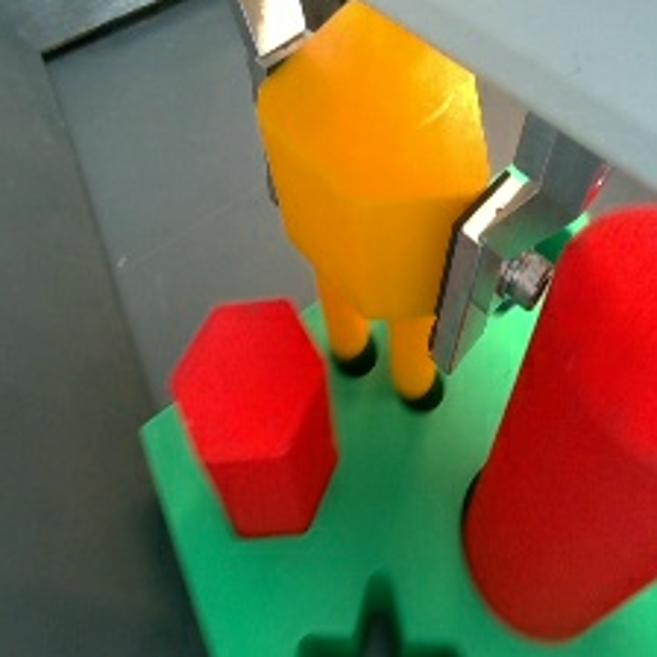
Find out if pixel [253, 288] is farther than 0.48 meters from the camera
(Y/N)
N

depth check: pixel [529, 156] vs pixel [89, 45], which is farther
Pixel [89, 45]

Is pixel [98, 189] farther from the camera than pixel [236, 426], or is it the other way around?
Pixel [98, 189]

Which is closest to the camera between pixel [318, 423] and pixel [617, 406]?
Pixel [617, 406]

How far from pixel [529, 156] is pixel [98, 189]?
Approximately 0.346 meters

